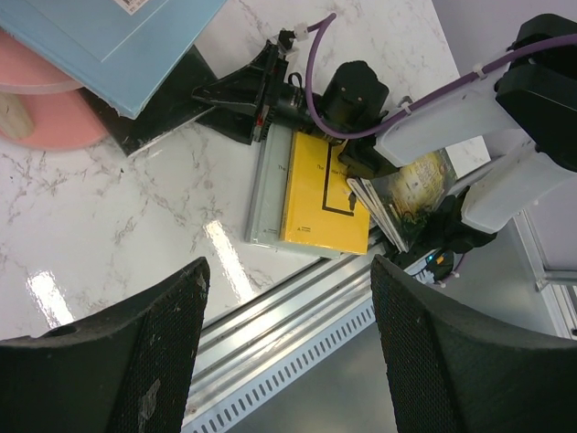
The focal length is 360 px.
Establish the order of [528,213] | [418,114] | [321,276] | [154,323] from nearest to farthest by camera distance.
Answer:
[154,323]
[418,114]
[321,276]
[528,213]

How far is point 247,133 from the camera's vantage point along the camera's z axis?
492 millimetres

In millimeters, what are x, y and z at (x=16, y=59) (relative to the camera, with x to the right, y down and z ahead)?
(-191, -110, 251)

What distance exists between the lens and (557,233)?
754 mm

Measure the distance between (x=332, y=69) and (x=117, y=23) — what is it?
423mm

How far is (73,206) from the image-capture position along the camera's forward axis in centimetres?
42.5

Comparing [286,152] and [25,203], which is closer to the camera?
[25,203]

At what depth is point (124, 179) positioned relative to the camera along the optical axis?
1.484 feet

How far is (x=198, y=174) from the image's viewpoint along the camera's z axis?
1.618 ft

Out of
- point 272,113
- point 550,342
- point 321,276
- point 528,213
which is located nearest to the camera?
point 550,342

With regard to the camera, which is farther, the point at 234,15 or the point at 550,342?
the point at 234,15

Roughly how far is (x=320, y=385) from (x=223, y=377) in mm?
152

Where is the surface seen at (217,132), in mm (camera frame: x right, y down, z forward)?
(-101, -119, 510)

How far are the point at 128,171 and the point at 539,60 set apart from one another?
45.2 centimetres

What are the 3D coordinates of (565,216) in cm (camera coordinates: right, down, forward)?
(57.4, -0.1, 72.8)

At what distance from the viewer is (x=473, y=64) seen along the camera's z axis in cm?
75.1

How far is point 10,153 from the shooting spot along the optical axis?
404 mm

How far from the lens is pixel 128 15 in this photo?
25.2cm

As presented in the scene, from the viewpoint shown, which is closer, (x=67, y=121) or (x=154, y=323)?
(x=154, y=323)

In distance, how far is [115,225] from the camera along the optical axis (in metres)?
0.442

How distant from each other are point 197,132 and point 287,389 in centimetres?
38.6

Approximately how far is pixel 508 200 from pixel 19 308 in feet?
1.897

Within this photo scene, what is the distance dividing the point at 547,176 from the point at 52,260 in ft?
1.809
